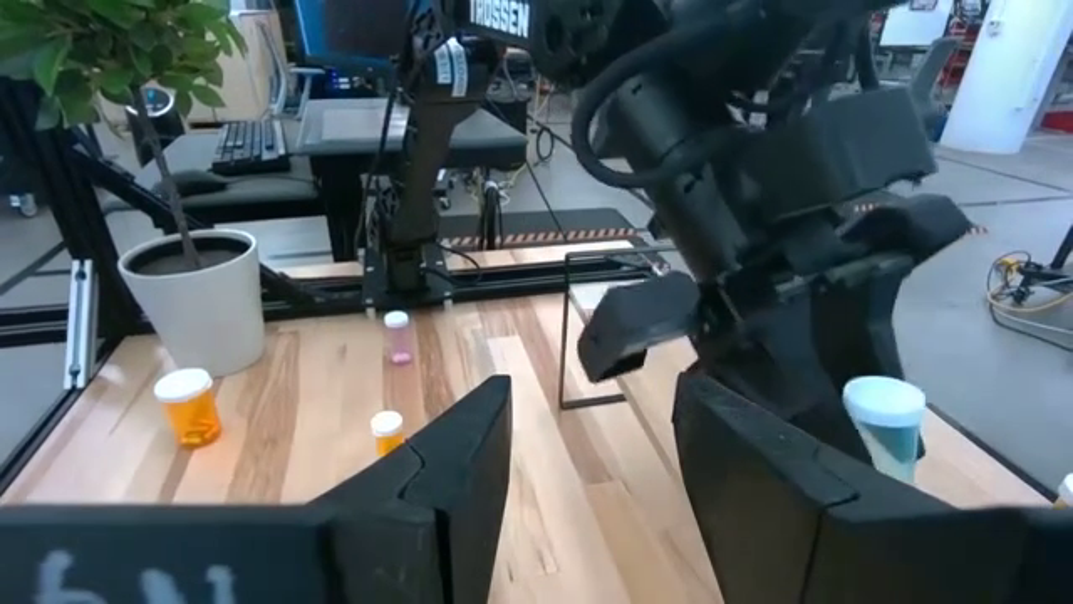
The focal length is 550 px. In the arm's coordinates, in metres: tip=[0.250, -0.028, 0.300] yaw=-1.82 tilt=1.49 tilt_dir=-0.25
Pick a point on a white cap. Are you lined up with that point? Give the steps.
White cap: at (884, 401)
Where the gripper would land if it went straight down: below the picture
Gap right in the picture ≈ 0.125 m
Gap up in the picture ≈ 0.086 m
Picture right, in the arm's axes = (cos(yaw), sin(yaw)) = (cos(-1.82), sin(-1.82)) = (-0.247, -0.969)
Picture up, in the arm's axes = (-sin(yaw), cos(yaw)) = (0.969, -0.247)
Move = gap right × picture right + gap up × picture up = 0.125 × (-0.247, -0.969) + 0.086 × (0.969, -0.247) = (0.052, -0.142) m
New position = tip + move = (0.250, -0.028) + (0.052, -0.142) = (0.302, -0.170) m
Length of the move = √(0.052² + (-0.142)²) = 0.151 m
Lined up (within 0.02 m)? 0.151 ≥ 0.02, so no
